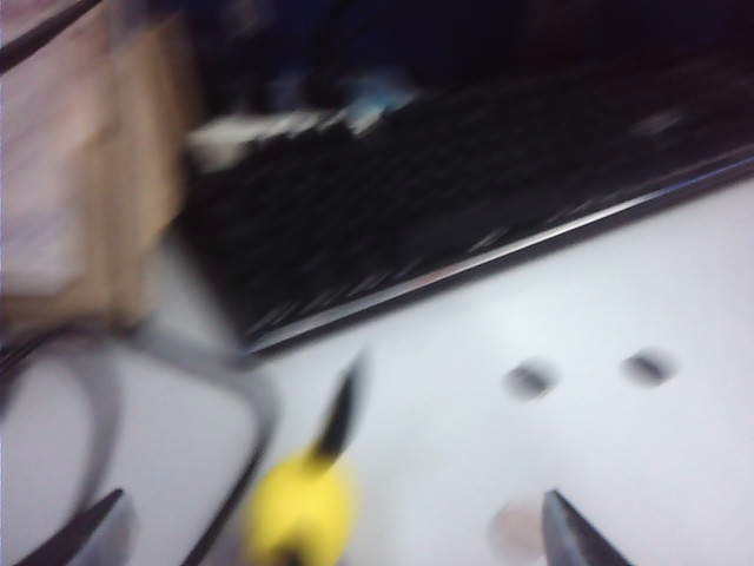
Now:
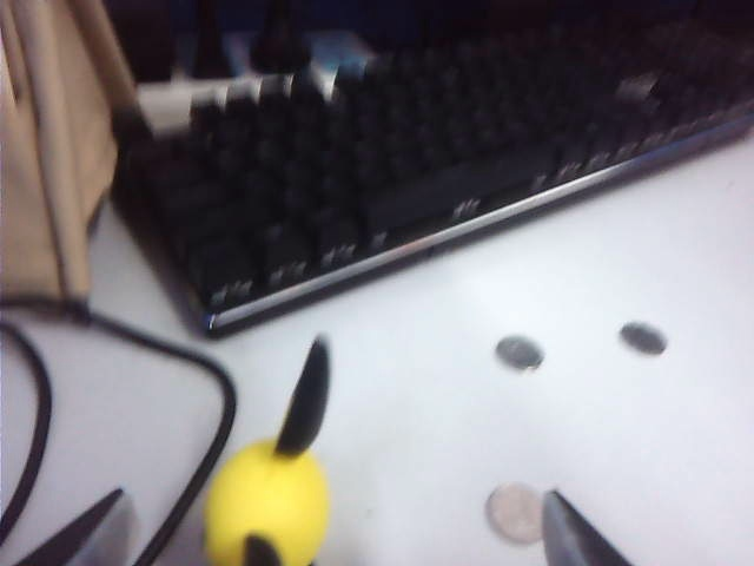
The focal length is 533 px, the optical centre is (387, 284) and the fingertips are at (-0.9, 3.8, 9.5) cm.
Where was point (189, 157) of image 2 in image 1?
[238, 195]
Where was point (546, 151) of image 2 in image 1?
[559, 189]
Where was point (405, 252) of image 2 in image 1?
[427, 282]
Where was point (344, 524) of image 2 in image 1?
[368, 532]
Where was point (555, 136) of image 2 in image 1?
[568, 174]
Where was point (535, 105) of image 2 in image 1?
[550, 145]
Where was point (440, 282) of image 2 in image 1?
[459, 310]
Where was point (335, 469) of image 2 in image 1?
[361, 482]
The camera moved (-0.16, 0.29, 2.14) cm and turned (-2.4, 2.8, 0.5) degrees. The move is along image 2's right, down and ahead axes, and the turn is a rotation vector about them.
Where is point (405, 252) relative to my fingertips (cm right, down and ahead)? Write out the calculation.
Match in image 1: (427, 282)
Lens distortion: small
With the camera's turn undone = (427, 282) rotated by (2.4, -2.8, -0.5) degrees = (401, 259)
Shift in y = 259 - 252 = 7 px, too small to triangulate
Estimated depth ~ 23.7 cm
Right of the camera = (x - centre x) * depth / focal length = (405 - 387) * 23.7 / 533 = 0.8 cm
Down from the camera = (y - centre y) * depth / focal length = (252 - 284) * 23.7 / 533 = -1.4 cm
Offset = (right, down, depth) - fingertips = (0.8, -1.4, 23.7) - (-0.9, 3.8, 9.5) = (1.7, -5.2, 14.2) cm
Is that point where the fingertips would close? no
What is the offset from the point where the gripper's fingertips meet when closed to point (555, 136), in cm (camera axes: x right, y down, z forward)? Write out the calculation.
Match in image 1: (568, 174)
Lens distortion: small
With the camera's turn undone = (568, 174) rotated by (2.4, -2.8, -0.5) degrees = (540, 151)
Shift in x = 540 - 555 = -15 px
Pixels from centre = 540 - 387 = 153 px
Depth = (focal length * move right - pixels from centre * move ahead) / shift = (533 * (-0.16) - 153 * 2.14) / (-15) = (-85.28 - 327.42) / (-15) = -412.7 / (-15) = 27.5 cm
Right of the camera = (x - centre x) * depth / focal length = (555 - 387) * 27.5 / 533 = 8.7 cm
Down from the camera = (y - centre y) * depth / focal length = (136 - 284) * 27.5 / 533 = -7.6 cm
Offset = (right, down, depth) - fingertips = (8.7, -7.6, 27.5) - (-0.9, 3.8, 9.5) = (9.6, -11.4, 18.0) cm
Is that point where the fingertips would close? no
